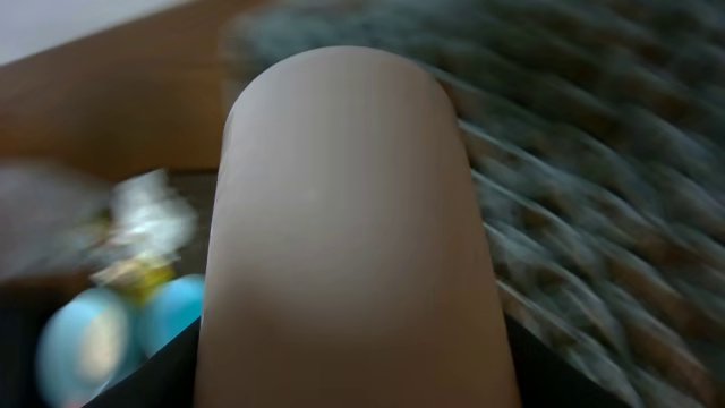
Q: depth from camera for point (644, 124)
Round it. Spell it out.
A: Thirty-one centimetres.
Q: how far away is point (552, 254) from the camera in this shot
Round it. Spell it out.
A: Thirty-two centimetres.
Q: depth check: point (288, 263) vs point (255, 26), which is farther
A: Point (255, 26).
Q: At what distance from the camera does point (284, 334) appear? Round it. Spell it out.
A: Seven centimetres.
